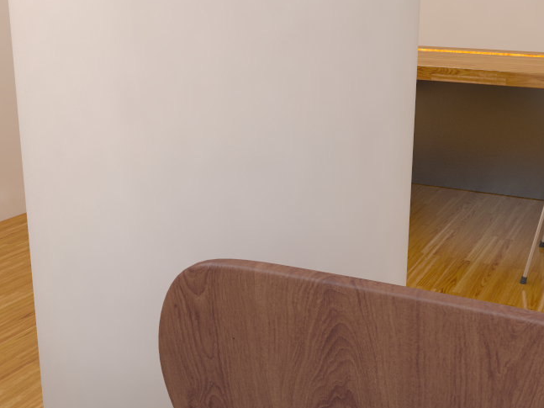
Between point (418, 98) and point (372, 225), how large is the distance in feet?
8.46

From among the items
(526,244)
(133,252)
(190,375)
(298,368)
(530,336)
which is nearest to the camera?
(530,336)

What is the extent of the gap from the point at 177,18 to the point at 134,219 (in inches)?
7.1

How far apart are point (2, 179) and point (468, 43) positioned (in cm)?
318

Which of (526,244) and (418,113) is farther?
(418,113)

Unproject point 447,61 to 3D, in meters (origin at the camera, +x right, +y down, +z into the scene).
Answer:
(0.61, -0.49, 2.53)

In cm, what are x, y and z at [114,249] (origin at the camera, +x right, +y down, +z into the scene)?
(-14, 4, 68)

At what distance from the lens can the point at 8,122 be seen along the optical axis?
2769 mm

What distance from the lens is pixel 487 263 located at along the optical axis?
93.4 inches

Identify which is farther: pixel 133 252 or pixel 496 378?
pixel 133 252

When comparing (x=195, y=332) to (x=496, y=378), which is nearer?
(x=496, y=378)

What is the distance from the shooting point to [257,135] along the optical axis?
637 millimetres

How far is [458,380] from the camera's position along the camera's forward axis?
44 centimetres

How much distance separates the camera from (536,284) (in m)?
2.20

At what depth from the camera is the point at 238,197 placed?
0.65 m

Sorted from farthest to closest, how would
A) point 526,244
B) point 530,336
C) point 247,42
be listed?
point 526,244
point 247,42
point 530,336

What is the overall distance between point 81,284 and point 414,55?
0.40 metres

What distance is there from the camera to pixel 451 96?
3127 mm

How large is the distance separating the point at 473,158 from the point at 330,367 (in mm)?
2817

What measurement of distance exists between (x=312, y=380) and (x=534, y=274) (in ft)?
6.46

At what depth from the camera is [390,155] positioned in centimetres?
73

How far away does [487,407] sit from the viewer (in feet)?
1.42

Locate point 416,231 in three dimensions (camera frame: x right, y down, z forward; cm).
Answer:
(52, 10, 268)
